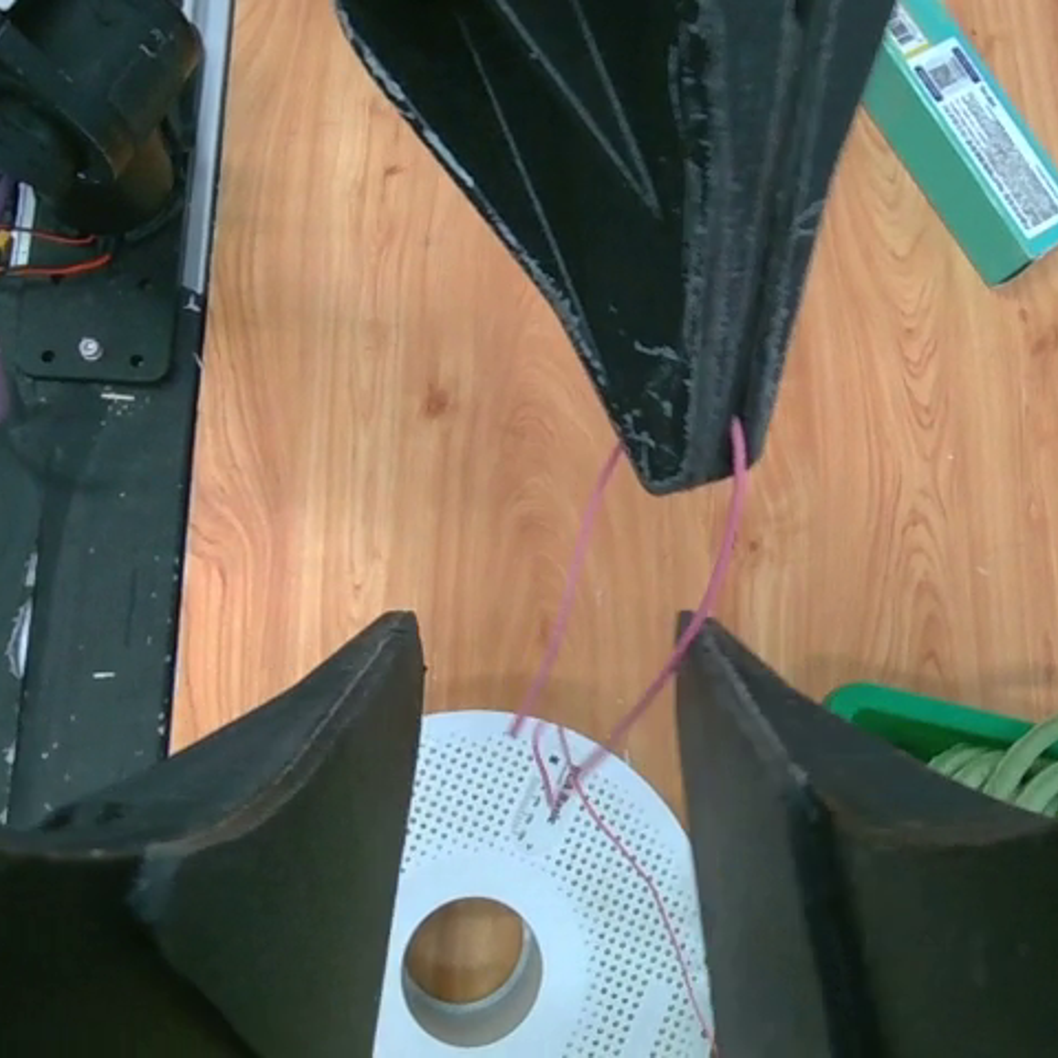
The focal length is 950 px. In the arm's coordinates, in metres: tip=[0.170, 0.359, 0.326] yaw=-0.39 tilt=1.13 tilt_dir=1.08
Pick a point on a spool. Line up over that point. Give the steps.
Spool: at (594, 992)
Where the gripper would land: (419, 719)
Error right in the picture ≈ 0.067 m
Error up in the picture ≈ -0.108 m
Picture right, in the arm's axes = (cos(yaw), sin(yaw)) = (cos(-0.39), sin(-0.39)) = (0.925, -0.380)
Picture up, in the arm's axes = (-sin(yaw), cos(yaw)) = (0.380, 0.925)
Move = error right * picture right + error up * picture up = 0.067 * (0.925, -0.380) + (-0.108) * (0.380, 0.925) = (0.021, -0.125) m
New position = tip + move = (0.170, 0.359) + (0.021, -0.125) = (0.191, 0.234) m
Distance to move = sqrt(0.021^2 + (-0.125)^2) = 0.127 m
Lined up already (within 0.02 m)? 0.127 >= 0.02, so no
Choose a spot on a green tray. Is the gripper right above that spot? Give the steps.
Green tray: at (918, 721)
Where the gripper would land: (419, 719)
Error right in the picture ≈ 0.217 m
Error up in the picture ≈ -0.004 m
Picture right, in the arm's axes = (cos(yaw), sin(yaw)) = (cos(-0.39), sin(-0.39)) = (0.925, -0.380)
Picture up, in the arm's axes = (-sin(yaw), cos(yaw)) = (0.380, 0.925)
Move = error right * picture right + error up * picture up = 0.217 * (0.925, -0.380) + (-0.004) * (0.380, 0.925) = (0.199, -0.086) m
New position = tip + move = (0.170, 0.359) + (0.199, -0.086) = (0.369, 0.273) m
Distance to move = sqrt(0.199^2 + (-0.086)^2) = 0.217 m
Lined up (within 0.02 m)? 0.217 >= 0.02, so no
